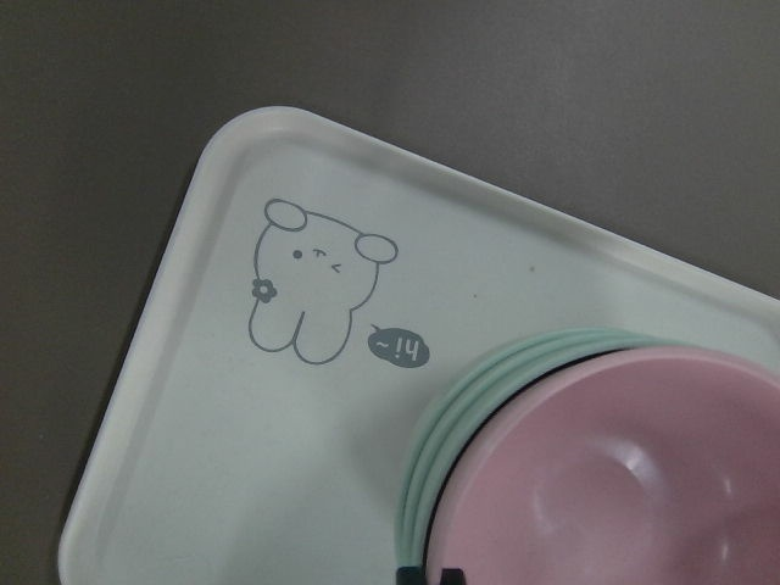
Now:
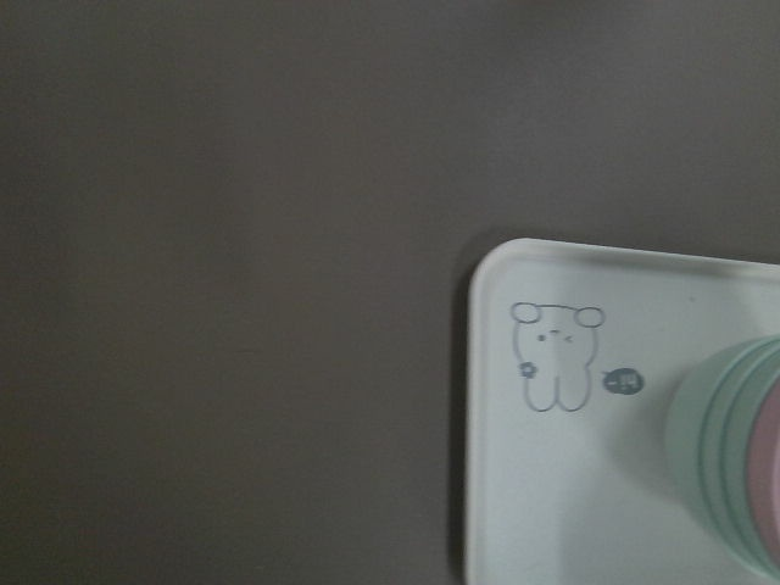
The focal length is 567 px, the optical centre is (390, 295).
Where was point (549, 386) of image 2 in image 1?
[287, 321]
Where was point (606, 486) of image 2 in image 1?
[331, 481]
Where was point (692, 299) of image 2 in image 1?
[532, 272]
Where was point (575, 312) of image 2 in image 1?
[358, 236]
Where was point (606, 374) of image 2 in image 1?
[376, 330]
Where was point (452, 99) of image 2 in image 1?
out of view
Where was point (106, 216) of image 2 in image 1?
out of view
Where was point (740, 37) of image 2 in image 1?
out of view
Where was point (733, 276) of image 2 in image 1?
[599, 260]
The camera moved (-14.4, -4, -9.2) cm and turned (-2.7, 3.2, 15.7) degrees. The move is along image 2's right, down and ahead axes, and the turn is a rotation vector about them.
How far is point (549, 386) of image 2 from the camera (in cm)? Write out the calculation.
In image 1: (287, 321)
Lens distortion: small
With the camera's turn undone = (287, 321) rotated by (2.7, -3.2, -15.7) degrees = (262, 326)
Shift in x = 262 − 549 = -287 px
Pixels from centre = 262 − 390 = -128 px
Depth = (focal length × move right − pixels from centre × move ahead) / shift = (567 × (-14.4) − (-128) × (-9.2)) / (-287) = (-8164.8 − 1177.6) / (-287) = -9342.4 / (-287) = 32.6 cm
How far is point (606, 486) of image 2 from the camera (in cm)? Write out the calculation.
In image 1: (331, 481)
Lens distortion: small
With the camera's turn undone = (331, 481) rotated by (2.7, -3.2, -15.7) degrees = (349, 466)
Shift in x = 349 − 606 = -257 px
Pixels from centre = 349 − 390 = -41 px
Depth = (focal length × move right − pixels from centre × move ahead) / shift = (567 × (-14.4) − (-41) × (-9.2)) / (-257) = (-8164.8 − 377.2) / (-257) = -8542 / (-257) = 33.2 cm
